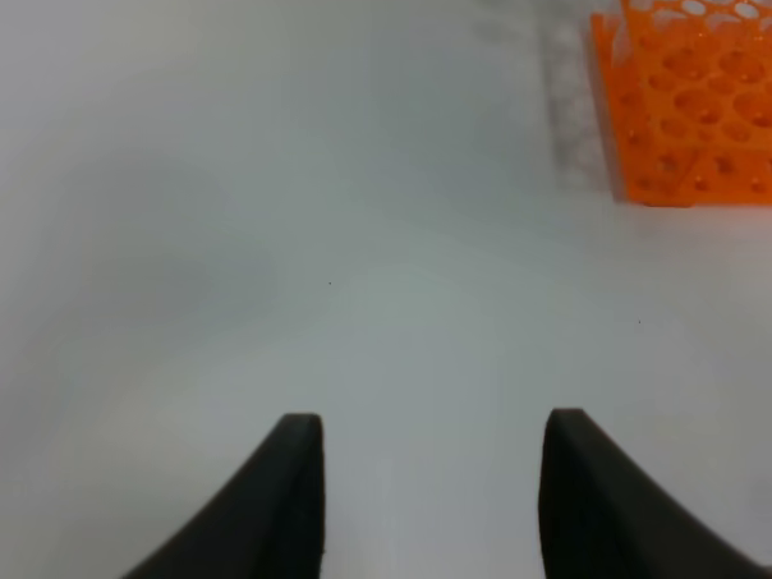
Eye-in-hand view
Query: Relative to my fingertips, how far to the side is the rack at (717, 105)?
Result: Right by 184mm
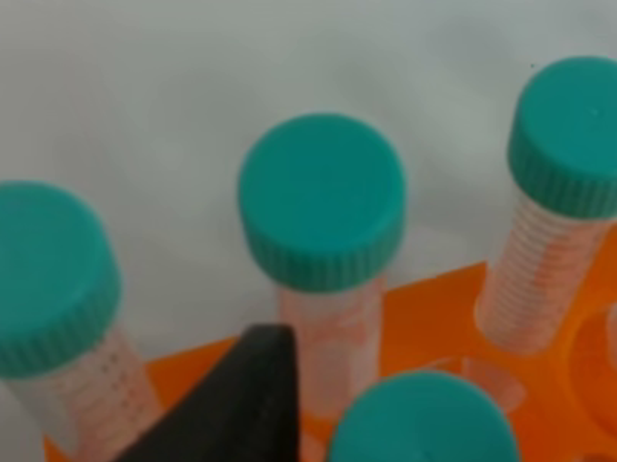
Query: Relative to my fingertips, how far to the side is the teal-capped tube at (423, 455)?
Result: Left by 6mm
